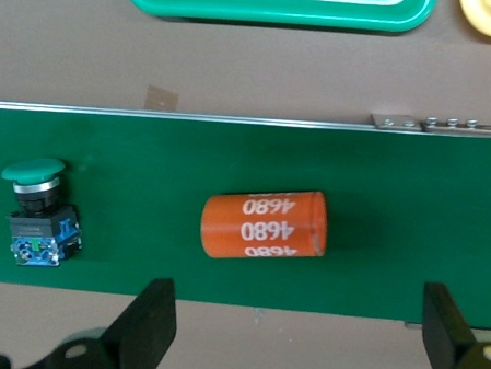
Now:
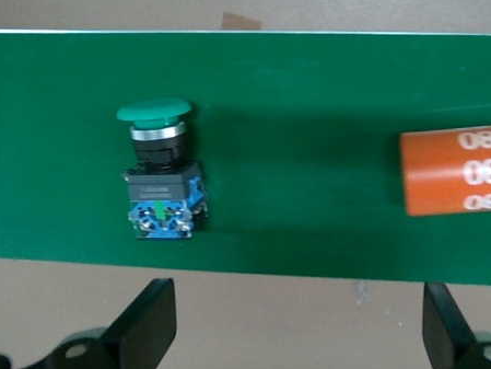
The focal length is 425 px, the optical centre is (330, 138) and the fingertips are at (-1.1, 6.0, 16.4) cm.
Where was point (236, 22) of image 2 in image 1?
[158, 93]
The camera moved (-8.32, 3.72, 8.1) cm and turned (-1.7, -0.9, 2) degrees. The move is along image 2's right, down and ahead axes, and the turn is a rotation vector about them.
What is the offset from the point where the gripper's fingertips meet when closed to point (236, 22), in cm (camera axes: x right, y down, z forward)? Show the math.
Same point in image 1: (158, 93)
Lens distortion: small
Corrected for the turn = (158, 93) rotated by (1.7, 0.9, -2) degrees = (163, 86)
Disparity in x = 163 − 236 = -73 px
Pixels from centre = 163 − 330 = -167 px
Depth = (focal length × move right − pixels from centre × move ahead) / disparity = (425 × (-8.32) − (-167) × 8.1) / (-73) = (-3536 − (-1352.7)) / (-73) = -2183.3 / (-73) = 29.9 cm
Right of the camera = (x − centre x) × depth / focal length = (236 − 330) × 29.9 / 425 = -6.6 cm
Down from the camera = (y − centre y) × depth / focal length = (22 − 138) × 29.9 / 425 = -8.2 cm
Offset = (right, down, depth) − fingertips = (-6.6, -8.2, 29.9) − (-1.1, 6.0, 16.4) = (-5.5, -14.2, 13.5) cm
Between the fingers? no
